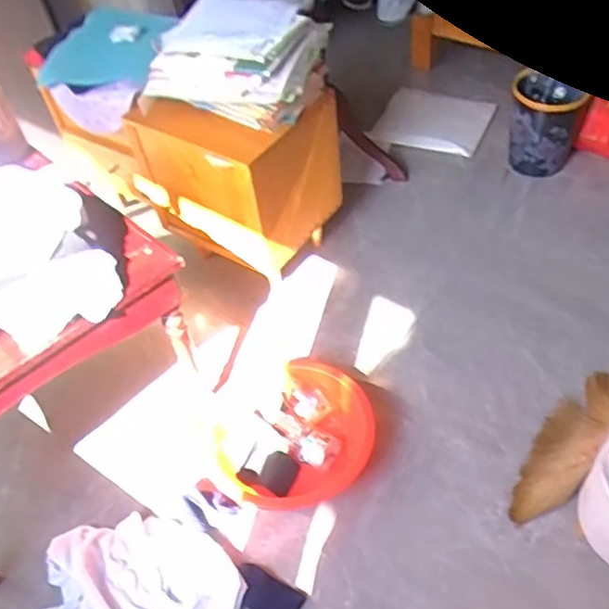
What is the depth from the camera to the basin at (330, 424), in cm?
148.0
